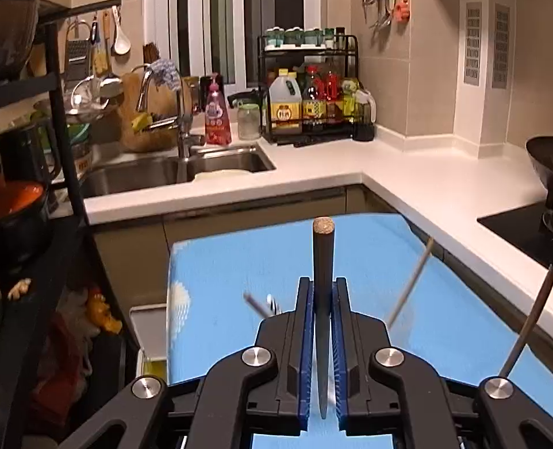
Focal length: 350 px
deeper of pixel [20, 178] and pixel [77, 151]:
pixel [77, 151]
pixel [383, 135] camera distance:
125.5cm
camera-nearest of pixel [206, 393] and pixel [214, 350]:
pixel [206, 393]
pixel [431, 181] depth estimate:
91.3cm
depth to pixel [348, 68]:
135.5cm
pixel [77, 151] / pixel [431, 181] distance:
121.0cm
